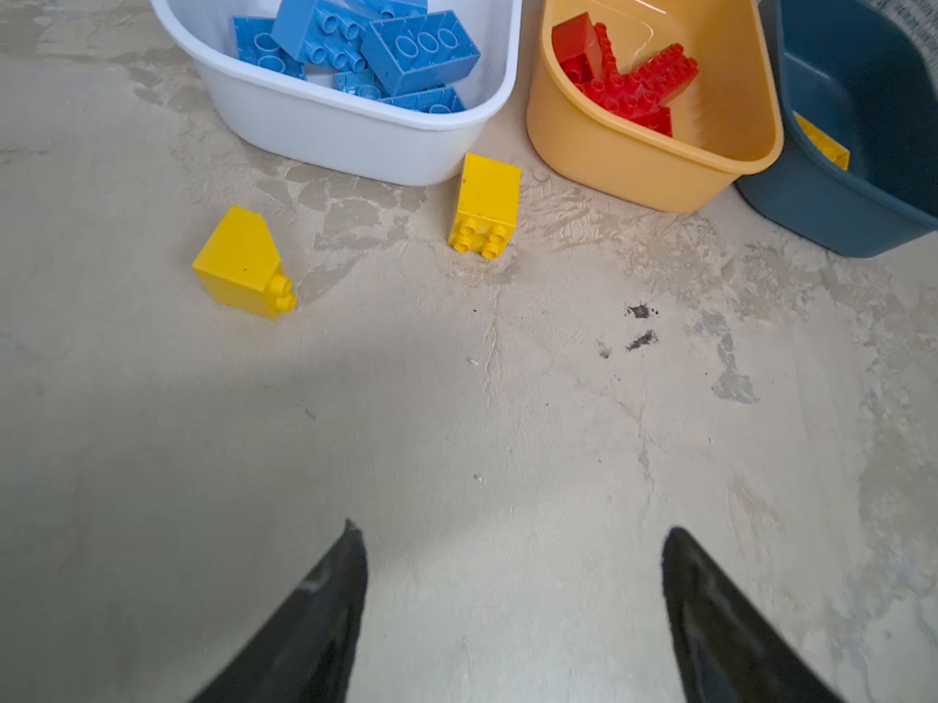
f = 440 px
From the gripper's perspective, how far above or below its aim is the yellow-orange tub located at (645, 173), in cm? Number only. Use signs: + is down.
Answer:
-2.9
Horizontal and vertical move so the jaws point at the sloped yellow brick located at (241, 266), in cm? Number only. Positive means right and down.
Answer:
-11.0, -1.5
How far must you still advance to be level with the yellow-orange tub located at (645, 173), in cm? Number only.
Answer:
20.9
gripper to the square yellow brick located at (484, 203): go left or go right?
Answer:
left
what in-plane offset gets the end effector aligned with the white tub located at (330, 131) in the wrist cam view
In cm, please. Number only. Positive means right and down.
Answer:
-8.4, -5.8
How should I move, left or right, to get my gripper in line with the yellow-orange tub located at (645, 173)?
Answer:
right
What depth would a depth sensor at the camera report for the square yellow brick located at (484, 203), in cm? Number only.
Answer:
23.2
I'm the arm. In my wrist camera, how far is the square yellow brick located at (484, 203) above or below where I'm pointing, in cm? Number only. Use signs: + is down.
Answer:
-2.3
